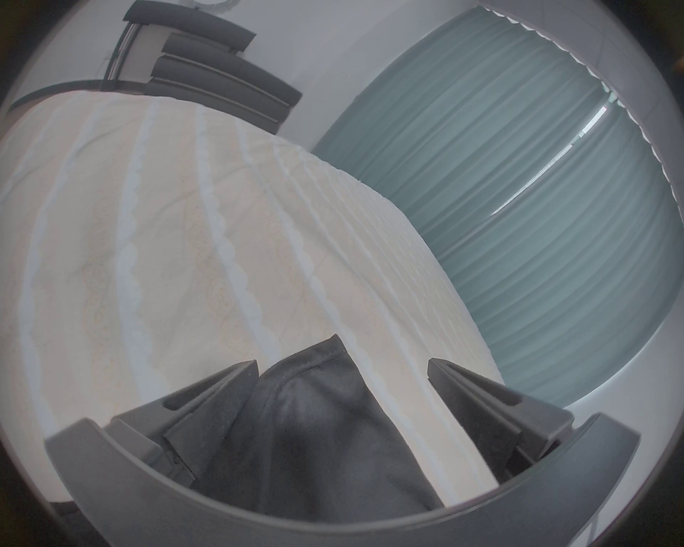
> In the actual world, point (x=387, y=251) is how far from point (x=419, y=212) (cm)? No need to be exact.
108 cm
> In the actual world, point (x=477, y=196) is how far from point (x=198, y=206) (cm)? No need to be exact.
144 cm
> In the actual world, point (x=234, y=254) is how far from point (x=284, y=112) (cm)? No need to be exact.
192 cm
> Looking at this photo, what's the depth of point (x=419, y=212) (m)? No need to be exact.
1.27 m
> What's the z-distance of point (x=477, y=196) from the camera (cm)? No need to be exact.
102 cm
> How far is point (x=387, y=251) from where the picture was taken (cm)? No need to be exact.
39 cm
